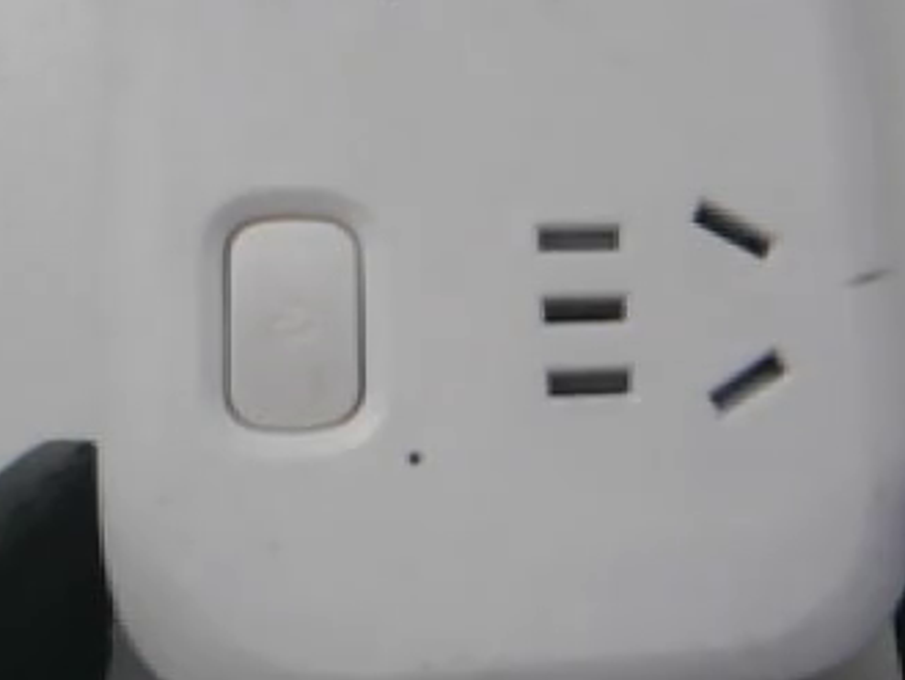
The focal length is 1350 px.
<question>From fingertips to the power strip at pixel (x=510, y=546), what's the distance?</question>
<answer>around 0.5in</answer>
